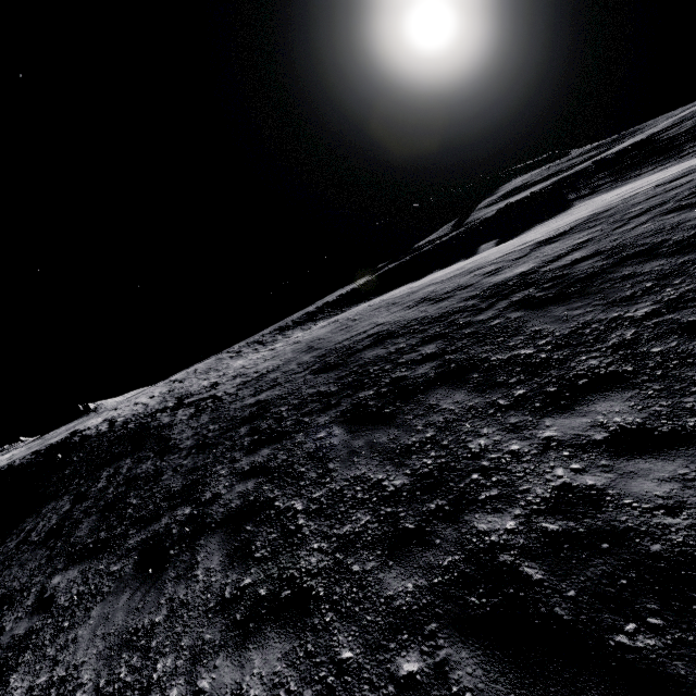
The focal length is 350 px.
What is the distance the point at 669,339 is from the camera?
4.02 metres

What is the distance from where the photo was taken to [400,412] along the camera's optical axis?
5.74 meters

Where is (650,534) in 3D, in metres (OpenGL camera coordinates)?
(2.11, -1.30, -2.42)

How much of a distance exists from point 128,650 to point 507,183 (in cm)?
8704

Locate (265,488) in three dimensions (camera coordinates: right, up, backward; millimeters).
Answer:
(-1358, -2330, -5758)

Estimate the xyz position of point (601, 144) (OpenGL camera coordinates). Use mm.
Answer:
(40840, 32794, -55969)

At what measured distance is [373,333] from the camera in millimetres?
11180

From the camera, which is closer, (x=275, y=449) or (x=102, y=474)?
(x=275, y=449)

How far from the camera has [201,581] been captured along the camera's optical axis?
4.53 m

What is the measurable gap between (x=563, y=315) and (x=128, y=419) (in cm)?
2041

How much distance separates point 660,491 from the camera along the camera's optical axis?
2.64 metres

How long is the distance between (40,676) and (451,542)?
562 cm

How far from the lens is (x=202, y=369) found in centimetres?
2575

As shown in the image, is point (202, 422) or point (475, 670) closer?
point (475, 670)

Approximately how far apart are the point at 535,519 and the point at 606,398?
169 centimetres

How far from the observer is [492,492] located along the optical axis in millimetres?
3432

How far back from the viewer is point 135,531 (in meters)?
6.90

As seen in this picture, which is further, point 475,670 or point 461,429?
point 461,429

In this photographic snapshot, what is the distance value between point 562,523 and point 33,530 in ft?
45.7

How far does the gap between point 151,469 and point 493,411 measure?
9.67m

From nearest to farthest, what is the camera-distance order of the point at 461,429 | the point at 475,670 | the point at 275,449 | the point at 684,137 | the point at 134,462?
1. the point at 475,670
2. the point at 461,429
3. the point at 275,449
4. the point at 134,462
5. the point at 684,137

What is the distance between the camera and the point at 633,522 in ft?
8.36

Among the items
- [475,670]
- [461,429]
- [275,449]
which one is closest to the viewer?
[475,670]
